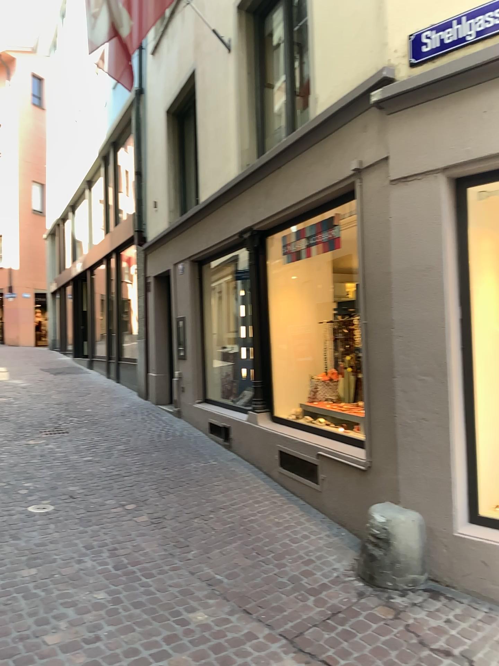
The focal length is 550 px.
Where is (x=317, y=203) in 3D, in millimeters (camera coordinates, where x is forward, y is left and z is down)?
(4879, -585, -1126)

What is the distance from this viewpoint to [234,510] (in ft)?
15.8

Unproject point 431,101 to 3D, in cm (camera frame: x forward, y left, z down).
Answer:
(352, -115, -146)

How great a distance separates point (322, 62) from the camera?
4488mm

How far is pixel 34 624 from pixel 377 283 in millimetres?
2954

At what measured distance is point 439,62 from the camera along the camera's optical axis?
3418 mm

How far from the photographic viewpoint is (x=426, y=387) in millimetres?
3596

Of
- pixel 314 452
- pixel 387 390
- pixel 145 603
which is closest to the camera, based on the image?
pixel 145 603

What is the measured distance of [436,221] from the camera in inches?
139

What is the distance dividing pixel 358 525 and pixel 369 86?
3.13 meters

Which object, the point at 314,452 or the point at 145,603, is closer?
the point at 145,603

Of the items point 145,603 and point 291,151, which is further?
point 291,151

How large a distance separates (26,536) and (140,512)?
94 centimetres

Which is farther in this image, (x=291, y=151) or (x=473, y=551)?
(x=291, y=151)

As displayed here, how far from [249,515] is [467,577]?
184 centimetres

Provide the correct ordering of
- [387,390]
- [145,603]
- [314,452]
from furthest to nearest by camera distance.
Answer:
[314,452]
[387,390]
[145,603]

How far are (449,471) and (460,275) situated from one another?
48.3 inches

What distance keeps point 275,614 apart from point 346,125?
3.43 meters

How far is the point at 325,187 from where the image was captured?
4.53m

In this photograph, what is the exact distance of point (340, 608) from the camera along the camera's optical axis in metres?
3.27

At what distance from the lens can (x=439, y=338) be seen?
3529 millimetres

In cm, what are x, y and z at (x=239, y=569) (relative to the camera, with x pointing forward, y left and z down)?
(373, 8, 161)

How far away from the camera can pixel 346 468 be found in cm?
437
